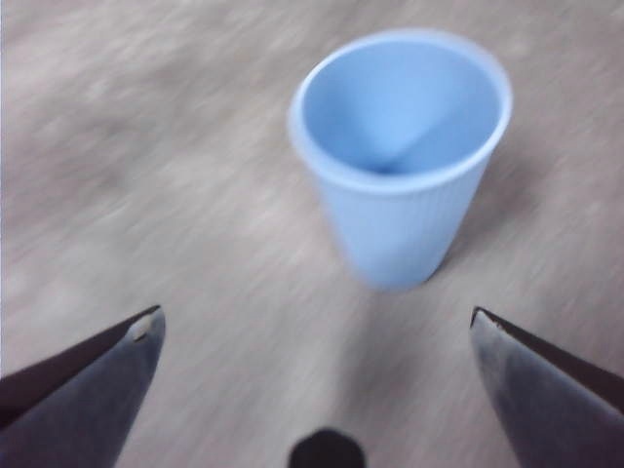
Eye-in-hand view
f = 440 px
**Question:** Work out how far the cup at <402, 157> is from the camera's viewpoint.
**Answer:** 8.8 inches.

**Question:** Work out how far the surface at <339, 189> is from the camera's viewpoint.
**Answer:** 6.2 inches.

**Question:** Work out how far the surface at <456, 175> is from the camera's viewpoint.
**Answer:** 5.9 inches.

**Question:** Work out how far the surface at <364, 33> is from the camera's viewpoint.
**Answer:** 14.6 inches.

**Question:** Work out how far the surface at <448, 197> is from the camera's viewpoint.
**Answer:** 6.3 inches.

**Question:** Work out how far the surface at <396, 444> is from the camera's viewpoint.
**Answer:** 7.9 inches.

